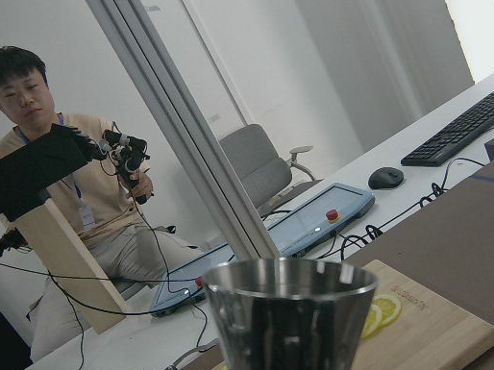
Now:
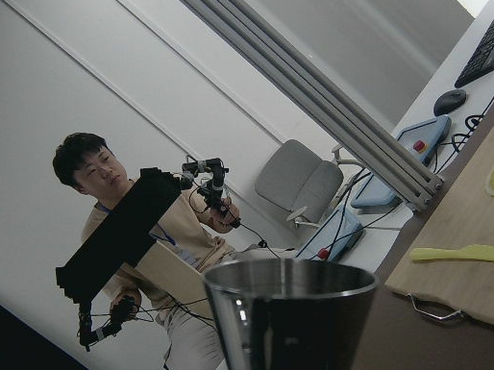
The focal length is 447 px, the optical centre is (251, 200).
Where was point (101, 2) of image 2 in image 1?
out of view
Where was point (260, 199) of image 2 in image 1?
hidden
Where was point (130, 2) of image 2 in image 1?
out of view
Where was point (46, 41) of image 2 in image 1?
out of view
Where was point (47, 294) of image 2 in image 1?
out of view
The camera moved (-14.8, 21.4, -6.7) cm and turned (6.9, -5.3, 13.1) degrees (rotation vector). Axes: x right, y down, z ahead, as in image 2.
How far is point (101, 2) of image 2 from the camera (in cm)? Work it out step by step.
Same point in image 1: out of view, so can't triangulate
Depth by eye ≈ 253.8 cm
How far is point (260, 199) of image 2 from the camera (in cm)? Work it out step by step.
Same point in image 1: hidden, so can't triangulate
Depth by eye ≈ 270.8 cm
